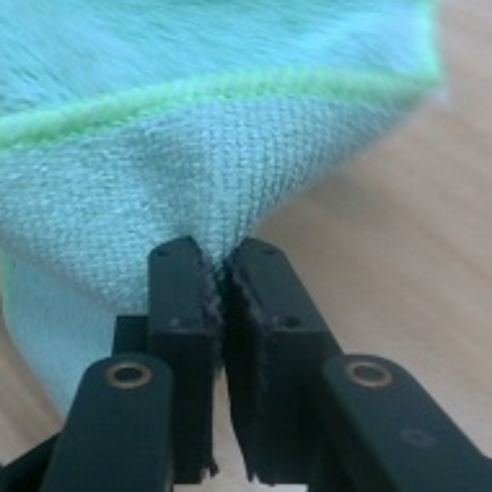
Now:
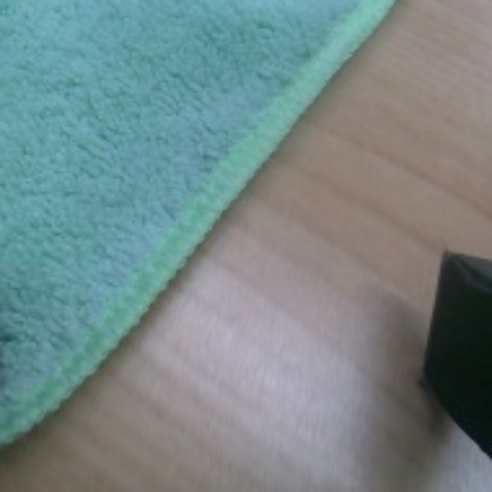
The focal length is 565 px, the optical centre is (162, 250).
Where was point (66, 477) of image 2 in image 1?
out of view
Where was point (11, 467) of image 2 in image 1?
out of view
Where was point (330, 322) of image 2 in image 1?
out of view
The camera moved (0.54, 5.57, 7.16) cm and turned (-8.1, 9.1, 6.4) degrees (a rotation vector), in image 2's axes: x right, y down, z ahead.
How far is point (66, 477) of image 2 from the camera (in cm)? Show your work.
Match in image 1: out of view, so can't triangulate
Depth by eye ≈ 9.7 cm
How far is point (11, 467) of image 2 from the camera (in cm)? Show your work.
Match in image 1: out of view, so can't triangulate
Depth by eye ≈ 9.7 cm
